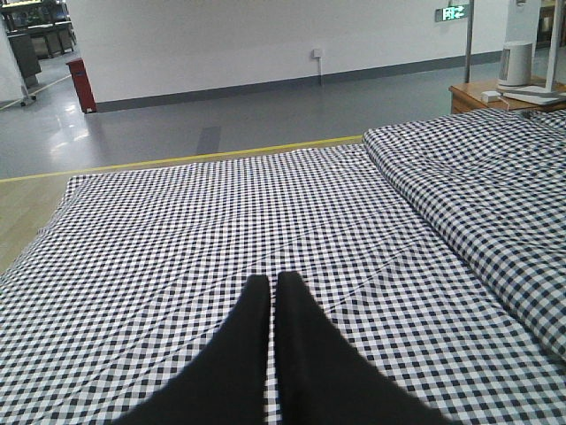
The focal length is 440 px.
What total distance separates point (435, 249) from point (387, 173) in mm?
367

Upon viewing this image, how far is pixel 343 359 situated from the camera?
7.7 centimetres

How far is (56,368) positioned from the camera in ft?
2.38

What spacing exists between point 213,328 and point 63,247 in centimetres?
55.7

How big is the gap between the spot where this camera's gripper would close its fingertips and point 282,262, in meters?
0.81

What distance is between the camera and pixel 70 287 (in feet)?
3.09

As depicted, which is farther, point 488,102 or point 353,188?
point 488,102

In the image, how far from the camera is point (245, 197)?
1235mm

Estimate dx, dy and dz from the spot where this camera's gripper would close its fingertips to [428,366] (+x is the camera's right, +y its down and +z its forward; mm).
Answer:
(225, 221, 525)

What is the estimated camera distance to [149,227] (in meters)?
1.15

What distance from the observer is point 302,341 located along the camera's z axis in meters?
0.08

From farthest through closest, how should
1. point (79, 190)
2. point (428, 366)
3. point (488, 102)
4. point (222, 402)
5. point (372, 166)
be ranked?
point (488, 102) → point (79, 190) → point (372, 166) → point (428, 366) → point (222, 402)

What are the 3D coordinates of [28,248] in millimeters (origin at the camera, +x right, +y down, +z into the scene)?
(-633, 138, 1133)

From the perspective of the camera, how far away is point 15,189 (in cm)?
297.6

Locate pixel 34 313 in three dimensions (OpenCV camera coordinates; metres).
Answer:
(-0.476, 0.236, 0.872)

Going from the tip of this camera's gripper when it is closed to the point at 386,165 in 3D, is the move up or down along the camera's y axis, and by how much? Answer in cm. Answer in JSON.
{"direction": "up", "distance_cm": 11.3}

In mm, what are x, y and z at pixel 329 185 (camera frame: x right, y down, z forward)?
(156, -26, 1241)

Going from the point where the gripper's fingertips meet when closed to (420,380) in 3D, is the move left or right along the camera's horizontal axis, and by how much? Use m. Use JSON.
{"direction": "right", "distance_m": 0.206}

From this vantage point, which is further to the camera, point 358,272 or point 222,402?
point 358,272

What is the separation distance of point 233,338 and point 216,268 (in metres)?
0.87

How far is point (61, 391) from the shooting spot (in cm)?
67.9

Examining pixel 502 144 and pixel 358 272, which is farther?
pixel 502 144

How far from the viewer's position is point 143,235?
1110 mm

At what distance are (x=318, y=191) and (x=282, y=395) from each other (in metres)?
1.12

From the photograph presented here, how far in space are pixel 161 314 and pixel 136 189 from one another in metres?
0.66

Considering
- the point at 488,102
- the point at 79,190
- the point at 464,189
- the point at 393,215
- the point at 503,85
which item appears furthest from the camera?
the point at 503,85

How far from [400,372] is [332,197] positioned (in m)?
0.59
